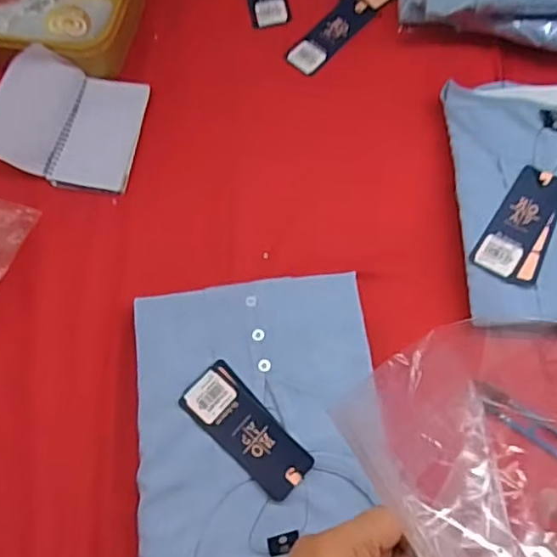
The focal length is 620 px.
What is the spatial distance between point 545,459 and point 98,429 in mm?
372

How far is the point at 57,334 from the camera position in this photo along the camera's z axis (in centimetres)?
58.5

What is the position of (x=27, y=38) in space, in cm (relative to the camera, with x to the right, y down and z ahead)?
(-26.7, -25.5, 65.7)

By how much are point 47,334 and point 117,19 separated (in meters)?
0.352

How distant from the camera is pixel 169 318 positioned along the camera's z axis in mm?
558

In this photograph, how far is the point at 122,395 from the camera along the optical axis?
570 millimetres

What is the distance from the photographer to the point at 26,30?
0.667 meters

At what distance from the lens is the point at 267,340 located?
0.555 meters

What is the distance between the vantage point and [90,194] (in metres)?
0.653

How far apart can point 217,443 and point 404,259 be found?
10.19 inches

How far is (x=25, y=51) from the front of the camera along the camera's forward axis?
643mm

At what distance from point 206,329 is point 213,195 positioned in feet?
0.552

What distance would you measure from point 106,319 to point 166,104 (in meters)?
0.260

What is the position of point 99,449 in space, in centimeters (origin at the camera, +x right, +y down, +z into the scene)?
(-15.8, 15.1, 55.3)

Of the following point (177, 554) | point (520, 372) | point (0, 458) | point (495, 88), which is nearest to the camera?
point (520, 372)

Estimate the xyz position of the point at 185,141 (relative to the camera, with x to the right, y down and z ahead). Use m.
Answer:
(-0.103, -0.152, 0.683)

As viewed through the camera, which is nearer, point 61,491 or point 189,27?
point 61,491

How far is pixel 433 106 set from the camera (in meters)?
0.678

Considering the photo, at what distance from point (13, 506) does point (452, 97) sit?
57.0cm

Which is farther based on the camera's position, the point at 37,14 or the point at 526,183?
the point at 37,14

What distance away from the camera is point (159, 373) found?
1.779 feet

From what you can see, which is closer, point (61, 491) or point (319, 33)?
point (61, 491)

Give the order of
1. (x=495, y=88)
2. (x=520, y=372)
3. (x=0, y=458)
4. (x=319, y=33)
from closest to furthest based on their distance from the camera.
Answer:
(x=520, y=372)
(x=0, y=458)
(x=495, y=88)
(x=319, y=33)
